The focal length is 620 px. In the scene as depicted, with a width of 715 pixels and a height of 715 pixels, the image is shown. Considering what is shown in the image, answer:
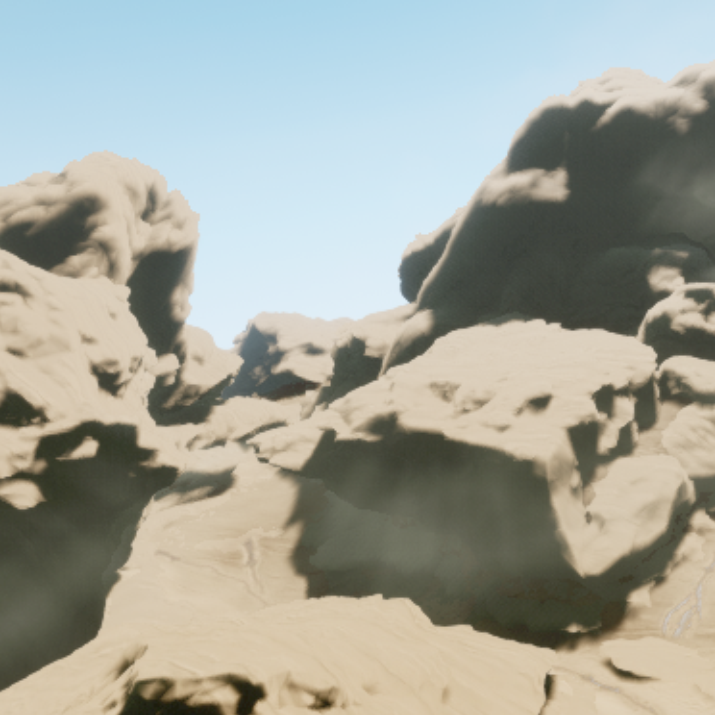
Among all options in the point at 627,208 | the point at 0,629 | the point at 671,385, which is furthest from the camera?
the point at 627,208

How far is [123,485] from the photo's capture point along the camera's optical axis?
167 ft

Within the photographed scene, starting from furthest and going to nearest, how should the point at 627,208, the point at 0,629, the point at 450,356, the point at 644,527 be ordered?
1. the point at 627,208
2. the point at 450,356
3. the point at 0,629
4. the point at 644,527

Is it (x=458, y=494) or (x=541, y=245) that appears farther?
(x=541, y=245)

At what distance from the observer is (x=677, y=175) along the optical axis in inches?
2859

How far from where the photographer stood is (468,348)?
2384 inches

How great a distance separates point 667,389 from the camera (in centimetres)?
4991

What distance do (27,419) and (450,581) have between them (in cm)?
3483

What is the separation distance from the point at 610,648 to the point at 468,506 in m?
13.9

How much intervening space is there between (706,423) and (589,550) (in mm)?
15551

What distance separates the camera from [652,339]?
56.6 meters

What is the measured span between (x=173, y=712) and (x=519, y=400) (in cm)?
3528

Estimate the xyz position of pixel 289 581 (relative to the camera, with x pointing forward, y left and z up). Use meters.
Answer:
(67.94, 6.65, -23.49)

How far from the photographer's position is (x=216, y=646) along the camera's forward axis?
67.5 ft

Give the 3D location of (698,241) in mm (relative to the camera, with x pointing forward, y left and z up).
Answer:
(70783, -42346, 14448)

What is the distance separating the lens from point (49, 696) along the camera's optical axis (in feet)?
93.0

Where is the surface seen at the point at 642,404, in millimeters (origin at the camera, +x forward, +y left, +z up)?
(48505, -23726, -3791)

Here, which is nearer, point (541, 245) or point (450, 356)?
point (450, 356)

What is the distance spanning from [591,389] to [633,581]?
14.9 metres

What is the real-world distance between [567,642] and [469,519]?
35.3 ft

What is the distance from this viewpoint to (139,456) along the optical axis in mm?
51745

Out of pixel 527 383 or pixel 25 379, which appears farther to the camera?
pixel 25 379

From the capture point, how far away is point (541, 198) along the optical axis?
75973 millimetres
